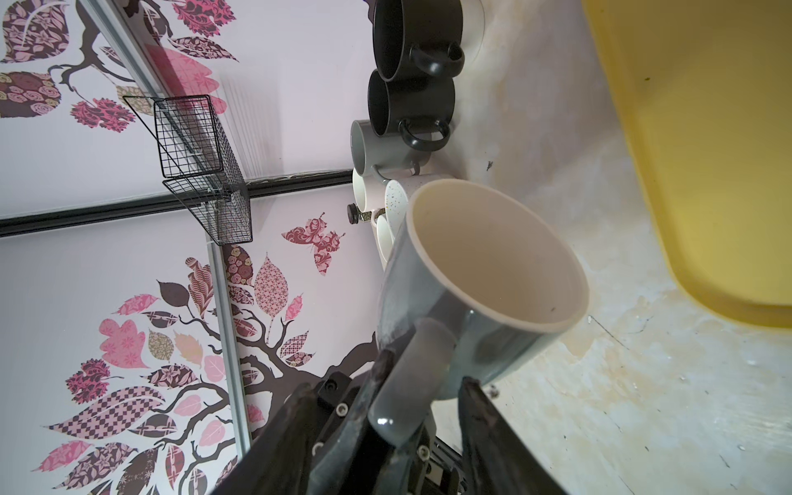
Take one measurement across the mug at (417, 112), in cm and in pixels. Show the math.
True span ≈ 12.1 cm
Opposite edges: (368, 108), (452, 116)
Span in pixels = sqrt((452 - 368)^2 + (116 - 108)^2) = 84 px
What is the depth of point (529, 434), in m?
0.352
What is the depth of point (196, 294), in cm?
73.6
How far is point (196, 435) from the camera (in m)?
0.651
